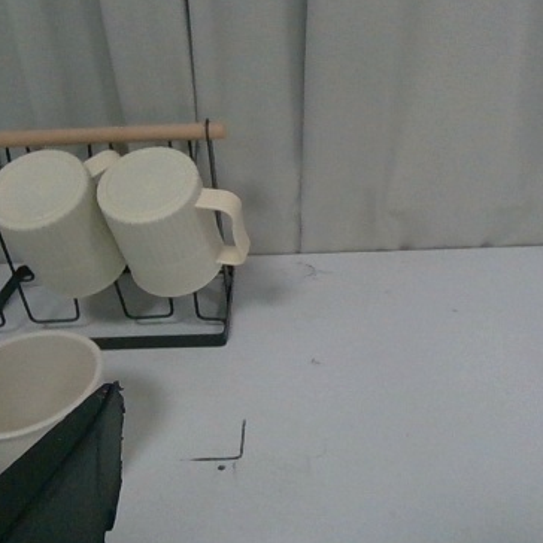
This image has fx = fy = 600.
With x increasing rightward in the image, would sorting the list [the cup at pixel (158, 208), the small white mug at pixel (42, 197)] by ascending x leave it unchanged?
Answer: no
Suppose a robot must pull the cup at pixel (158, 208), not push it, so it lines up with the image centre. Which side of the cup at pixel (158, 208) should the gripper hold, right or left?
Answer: right
